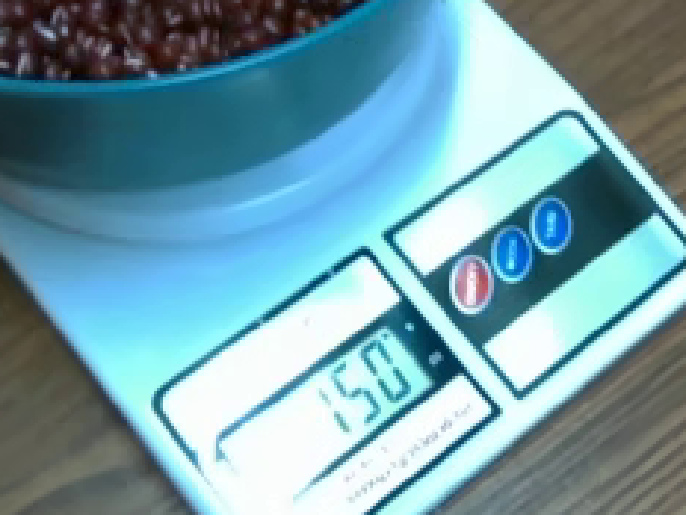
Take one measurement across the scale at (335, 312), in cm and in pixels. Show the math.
Actual size ≈ 15.0 cm
Edges: (99, 380), (533, 51)
Size in the image = √((533 - 99)² + (380 - 51)²) = 545 px
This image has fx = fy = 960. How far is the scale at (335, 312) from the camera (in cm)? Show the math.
Distance = focal length · actual size / size in the image = 960 · 15.0 / 545 = 26.4 cm
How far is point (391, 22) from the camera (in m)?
0.187
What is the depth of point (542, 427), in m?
0.257
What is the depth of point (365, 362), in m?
0.240
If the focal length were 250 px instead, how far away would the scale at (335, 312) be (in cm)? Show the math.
Distance = focal length · actual size / size in the image = 250 · 15.0 / 545 = 6.9 cm
